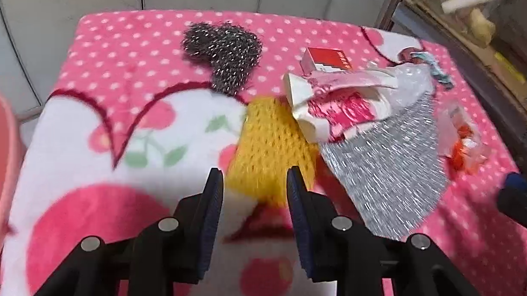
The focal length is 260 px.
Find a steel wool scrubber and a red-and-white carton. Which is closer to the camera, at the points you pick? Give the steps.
Steel wool scrubber: pixel (224, 58), depth ≈ 20.1 cm
Red-and-white carton: pixel (325, 60), depth ≈ 22.9 cm
Compare the depths: 20.1 < 22.9
Closer: steel wool scrubber
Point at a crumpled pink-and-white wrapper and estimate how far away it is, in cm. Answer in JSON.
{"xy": [338, 105], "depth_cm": 18.3}
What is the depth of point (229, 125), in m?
0.196
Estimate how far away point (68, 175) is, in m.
0.140
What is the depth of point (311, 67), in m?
0.230
